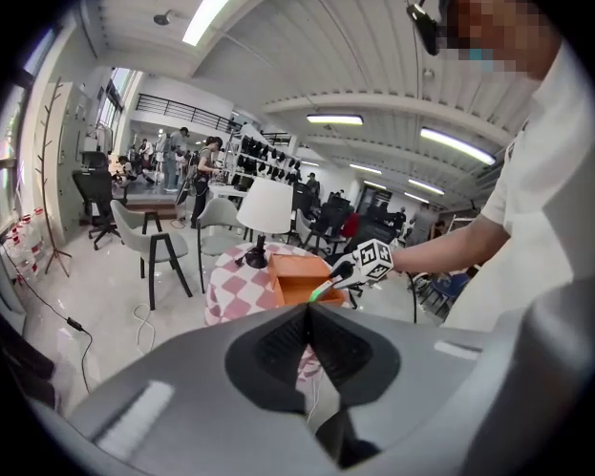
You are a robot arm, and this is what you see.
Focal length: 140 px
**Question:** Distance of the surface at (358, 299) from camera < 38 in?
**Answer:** no

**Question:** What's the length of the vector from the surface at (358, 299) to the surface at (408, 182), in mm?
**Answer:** around 4126 mm

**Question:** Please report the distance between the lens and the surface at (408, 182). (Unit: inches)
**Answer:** around 142.8 in

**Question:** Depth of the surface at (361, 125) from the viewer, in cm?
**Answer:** around 251.9 cm

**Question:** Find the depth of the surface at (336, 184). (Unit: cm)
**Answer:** around 445.3 cm

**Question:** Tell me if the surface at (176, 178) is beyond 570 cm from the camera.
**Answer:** no

